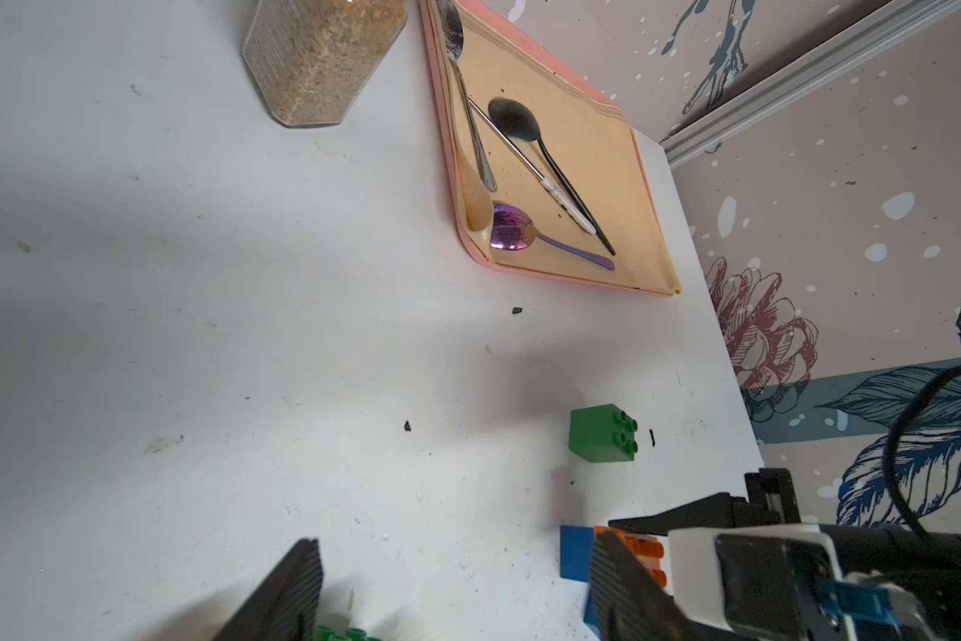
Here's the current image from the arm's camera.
How far are the pincers' tips from the green brick at (604, 429)? Tell me briefly. About 25 centimetres.
What left-right shift would put the TCP in line with the spice jar at (328, 21)? Tell me briefly. Estimate: 6 centimetres to the left.
If we only count the gripper's forward direction, how far is the spice jar at (328, 21) from the fingertips? Tell me briefly. The spice jar at (328, 21): 16 centimetres.
In the wrist image, what vertical offset does the spice jar at (328, 21) have from the end effector's pointing axis? Tell me briefly. Just 12 centimetres up.
